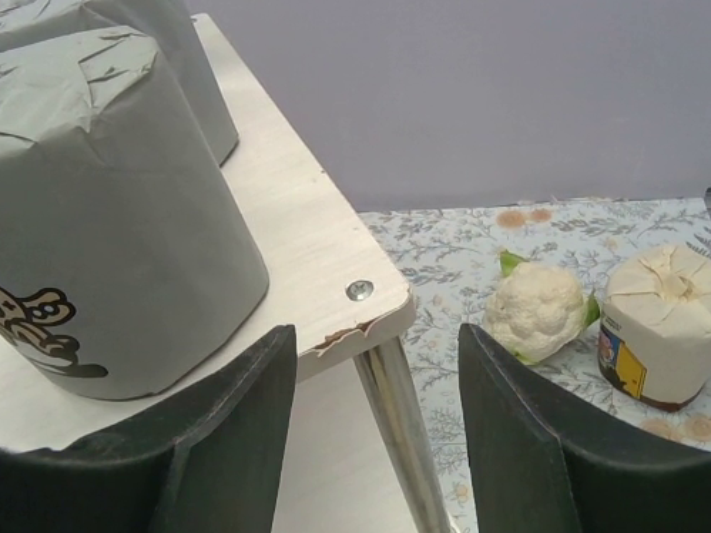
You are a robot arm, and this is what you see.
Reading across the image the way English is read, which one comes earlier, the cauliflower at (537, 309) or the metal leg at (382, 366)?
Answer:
the metal leg
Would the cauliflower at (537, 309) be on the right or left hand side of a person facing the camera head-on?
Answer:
left
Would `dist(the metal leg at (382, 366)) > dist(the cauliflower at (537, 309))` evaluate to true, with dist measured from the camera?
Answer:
no
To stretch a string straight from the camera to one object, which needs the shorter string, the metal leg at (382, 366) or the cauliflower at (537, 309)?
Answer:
the metal leg
